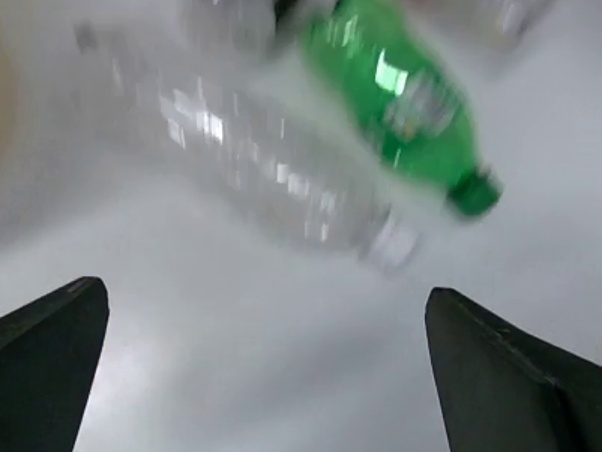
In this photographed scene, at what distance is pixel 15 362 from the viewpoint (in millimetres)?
100

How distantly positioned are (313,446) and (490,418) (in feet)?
0.812

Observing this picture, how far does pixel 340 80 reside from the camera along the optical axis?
0.359m

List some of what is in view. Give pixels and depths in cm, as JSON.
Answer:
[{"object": "green bottle", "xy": [400, 92], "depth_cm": 33.6}, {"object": "table", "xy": [264, 298], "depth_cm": 34.8}]

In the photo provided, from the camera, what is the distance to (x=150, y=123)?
1.182 feet

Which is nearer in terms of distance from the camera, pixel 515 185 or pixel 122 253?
pixel 122 253

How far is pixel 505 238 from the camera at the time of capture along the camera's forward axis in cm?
38.1

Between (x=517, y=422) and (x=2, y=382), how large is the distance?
0.084m

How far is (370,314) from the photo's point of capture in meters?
0.355

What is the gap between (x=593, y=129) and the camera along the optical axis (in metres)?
0.411

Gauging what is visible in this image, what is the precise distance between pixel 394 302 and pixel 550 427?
0.921 ft

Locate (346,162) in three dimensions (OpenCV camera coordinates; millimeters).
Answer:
(28, -40, 374)

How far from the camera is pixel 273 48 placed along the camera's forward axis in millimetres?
385

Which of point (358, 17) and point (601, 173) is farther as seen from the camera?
point (601, 173)

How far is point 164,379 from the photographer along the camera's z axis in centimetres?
32.8

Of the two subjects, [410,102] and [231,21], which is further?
[231,21]

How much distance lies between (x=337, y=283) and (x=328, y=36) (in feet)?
0.478

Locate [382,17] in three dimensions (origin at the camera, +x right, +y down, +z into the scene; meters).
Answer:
(0.046, -0.120, 0.340)
